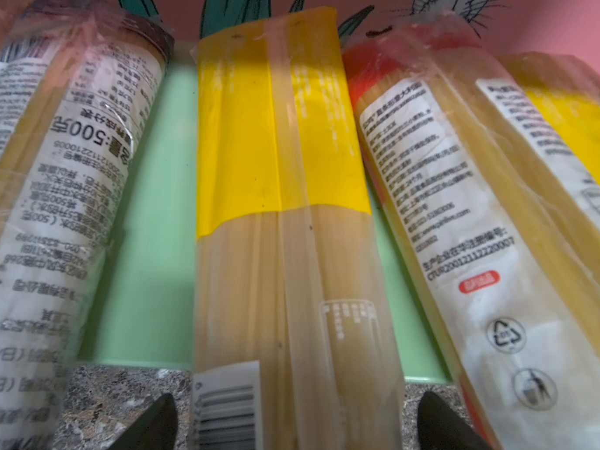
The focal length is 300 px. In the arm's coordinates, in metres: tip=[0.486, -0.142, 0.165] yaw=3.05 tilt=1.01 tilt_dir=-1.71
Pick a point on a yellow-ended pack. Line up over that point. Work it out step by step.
Yellow-ended pack: pixel (283, 258)
Spot straight below the gripper: (292, 410)
Error right in the picture ≈ -0.005 m
Error up in the picture ≈ 0.042 m
Picture right, in the arm's axes = (cos(yaw), sin(yaw)) = (cos(3.05), sin(3.05)) = (-0.996, 0.091)
Picture up, in the arm's axes = (-sin(yaw), cos(yaw)) = (-0.091, -0.996)
Move = error right × picture right + error up × picture up = -0.005 × (-0.996, 0.091) + 0.042 × (-0.091, -0.996) = (0.001, -0.042) m
Target = tip + move = (0.486, -0.142) + (0.001, -0.042) = (0.487, -0.184) m
Length of the move = √(0.001² + (-0.042)²) = 0.042 m
Lined up before the move (within 0.02 m)? 0.042 ≥ 0.02, so no
